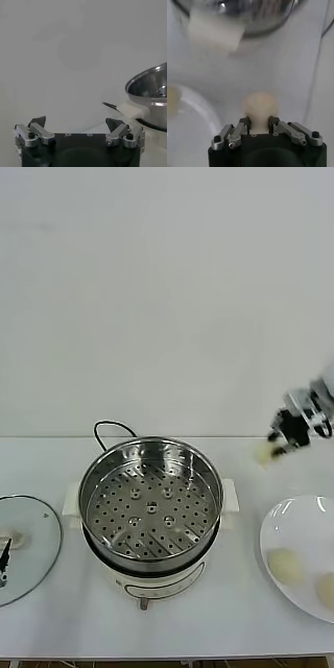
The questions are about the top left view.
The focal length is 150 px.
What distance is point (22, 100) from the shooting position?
25.44 inches

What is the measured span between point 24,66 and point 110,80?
394mm

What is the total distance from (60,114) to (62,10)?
462mm

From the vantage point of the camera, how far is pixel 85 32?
67.5 centimetres

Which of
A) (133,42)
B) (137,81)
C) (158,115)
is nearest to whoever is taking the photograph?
(158,115)

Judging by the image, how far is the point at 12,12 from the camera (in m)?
0.623

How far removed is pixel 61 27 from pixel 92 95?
331 millimetres

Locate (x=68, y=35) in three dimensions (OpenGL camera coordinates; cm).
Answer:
(-6.7, 21.4, -66.4)

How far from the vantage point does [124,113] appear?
14.42 inches

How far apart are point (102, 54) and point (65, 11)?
0.249m

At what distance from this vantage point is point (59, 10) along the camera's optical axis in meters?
0.654

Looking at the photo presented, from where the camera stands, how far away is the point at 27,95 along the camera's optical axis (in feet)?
2.131

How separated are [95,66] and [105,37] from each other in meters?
0.135

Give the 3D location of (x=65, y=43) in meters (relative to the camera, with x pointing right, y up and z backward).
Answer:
(-0.083, 0.176, -0.664)

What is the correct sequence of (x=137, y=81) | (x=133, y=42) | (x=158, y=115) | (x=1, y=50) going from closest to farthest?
(x=158, y=115) < (x=137, y=81) < (x=1, y=50) < (x=133, y=42)

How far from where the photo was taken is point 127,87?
43.4 cm

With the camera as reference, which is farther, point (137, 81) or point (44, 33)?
point (44, 33)

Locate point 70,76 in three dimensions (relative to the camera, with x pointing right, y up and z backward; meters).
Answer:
(-0.062, 0.032, -0.678)

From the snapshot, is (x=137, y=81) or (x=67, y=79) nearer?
(x=137, y=81)

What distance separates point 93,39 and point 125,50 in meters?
0.159

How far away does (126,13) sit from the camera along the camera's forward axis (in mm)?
704

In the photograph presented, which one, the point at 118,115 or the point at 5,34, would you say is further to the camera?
the point at 118,115

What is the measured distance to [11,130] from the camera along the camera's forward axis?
0.635m
